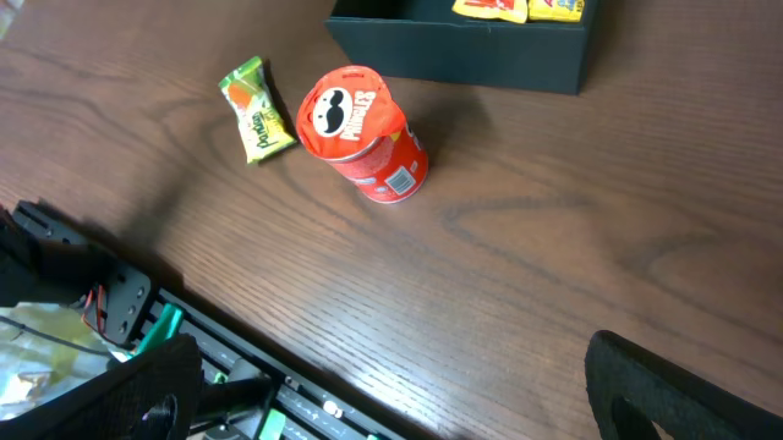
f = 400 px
Does the red can at (355,132) lie on the left-hand or right-hand side of the gripper? left
does the gripper need to shift right to line up with the green packet at (242,86)
Return a boolean. False
Does the robot need to move its hand up or down, as its camera sees things, to point at the green packet at (242,86)? up
In gripper-forward terms, how far away is the red can at (355,132) from the tips (cm)? Leave out the unit. 19.0
in gripper frame, up/down to the red can at (355,132) (cm)? Leave out the unit. Positive means up. 1.4
What is the forward (approach-axis) distance from the jaw tips to the green packet at (242,86) (cm)? Leave out the unit. 37.2
